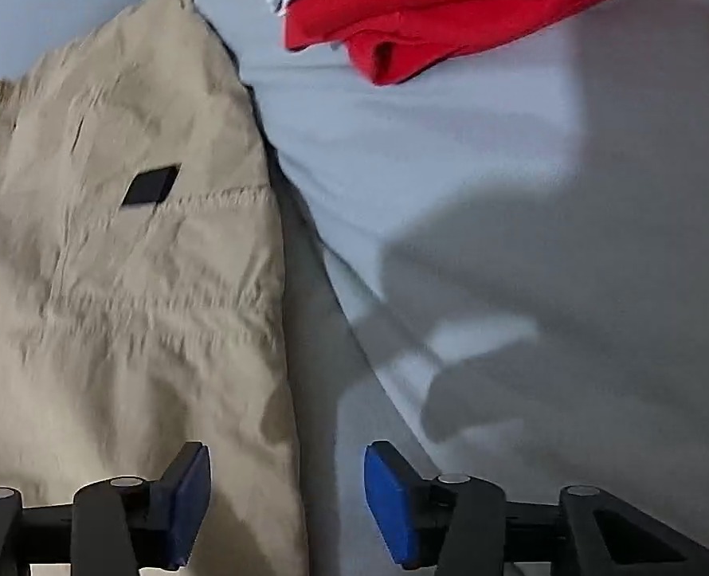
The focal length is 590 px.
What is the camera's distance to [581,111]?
0.576 ft

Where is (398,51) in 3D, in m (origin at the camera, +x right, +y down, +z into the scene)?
(0.018, -0.087, 0.205)

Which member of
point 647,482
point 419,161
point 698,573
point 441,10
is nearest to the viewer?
point 698,573

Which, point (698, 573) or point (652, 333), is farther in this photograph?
point (652, 333)

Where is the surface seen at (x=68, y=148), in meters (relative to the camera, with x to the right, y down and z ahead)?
(-0.180, -0.091, 0.336)

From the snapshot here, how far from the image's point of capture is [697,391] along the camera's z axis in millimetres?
142

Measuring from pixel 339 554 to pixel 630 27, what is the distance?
0.201 metres

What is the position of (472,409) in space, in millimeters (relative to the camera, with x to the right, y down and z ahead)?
(39, 39, 185)

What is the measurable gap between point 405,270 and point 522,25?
95 mm

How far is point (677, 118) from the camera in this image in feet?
0.510

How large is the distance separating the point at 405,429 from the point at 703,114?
0.143 m

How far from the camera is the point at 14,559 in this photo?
2.64 inches

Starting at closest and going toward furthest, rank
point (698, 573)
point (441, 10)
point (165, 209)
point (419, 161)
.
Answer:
point (698, 573) < point (441, 10) < point (419, 161) < point (165, 209)

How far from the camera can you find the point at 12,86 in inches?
16.31

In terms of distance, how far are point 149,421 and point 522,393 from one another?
0.130 m

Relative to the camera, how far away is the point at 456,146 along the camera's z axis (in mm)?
206

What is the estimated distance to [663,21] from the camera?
15.9 centimetres

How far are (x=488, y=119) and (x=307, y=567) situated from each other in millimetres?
163

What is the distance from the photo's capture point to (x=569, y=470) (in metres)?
0.159

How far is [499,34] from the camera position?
0.578ft

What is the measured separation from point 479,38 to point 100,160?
0.233m

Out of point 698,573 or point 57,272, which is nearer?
point 698,573

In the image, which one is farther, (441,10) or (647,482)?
(441,10)
